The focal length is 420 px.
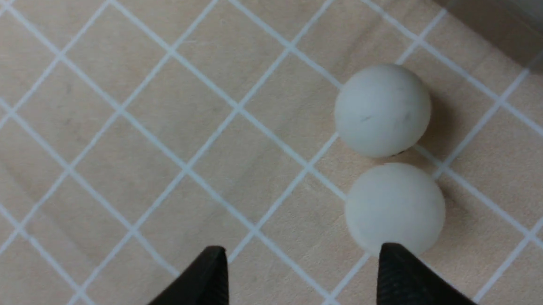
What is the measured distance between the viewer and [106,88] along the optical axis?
22.8 cm

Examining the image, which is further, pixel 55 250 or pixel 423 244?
pixel 55 250

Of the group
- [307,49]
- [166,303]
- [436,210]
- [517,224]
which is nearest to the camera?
[166,303]

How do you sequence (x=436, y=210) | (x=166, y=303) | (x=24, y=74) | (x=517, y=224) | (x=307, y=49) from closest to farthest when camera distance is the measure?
1. (x=166, y=303)
2. (x=436, y=210)
3. (x=517, y=224)
4. (x=307, y=49)
5. (x=24, y=74)

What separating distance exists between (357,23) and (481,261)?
0.126m

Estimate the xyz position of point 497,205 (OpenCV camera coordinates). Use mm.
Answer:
(101, 24, 187)

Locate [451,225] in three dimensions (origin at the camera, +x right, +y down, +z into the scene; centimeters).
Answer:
(8.2, 3.3, 18.9)

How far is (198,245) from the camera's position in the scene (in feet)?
0.679

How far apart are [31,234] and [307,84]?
160mm

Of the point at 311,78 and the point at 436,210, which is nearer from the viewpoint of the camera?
the point at 436,210

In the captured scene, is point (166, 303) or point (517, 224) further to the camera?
point (517, 224)

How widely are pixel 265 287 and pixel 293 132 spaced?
7.5cm

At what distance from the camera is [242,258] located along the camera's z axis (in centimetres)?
20.2

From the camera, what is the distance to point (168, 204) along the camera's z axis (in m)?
0.213

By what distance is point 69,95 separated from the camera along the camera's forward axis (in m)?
0.231

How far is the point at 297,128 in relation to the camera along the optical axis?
20.8 centimetres

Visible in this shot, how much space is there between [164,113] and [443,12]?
146 mm

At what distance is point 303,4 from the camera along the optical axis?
21.7 cm

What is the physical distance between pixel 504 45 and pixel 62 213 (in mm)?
231

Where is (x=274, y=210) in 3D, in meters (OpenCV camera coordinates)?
(0.001, 0.028, 0.203)

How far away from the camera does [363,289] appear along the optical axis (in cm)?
19.1

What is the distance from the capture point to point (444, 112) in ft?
0.647

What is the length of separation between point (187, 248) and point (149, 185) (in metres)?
0.037
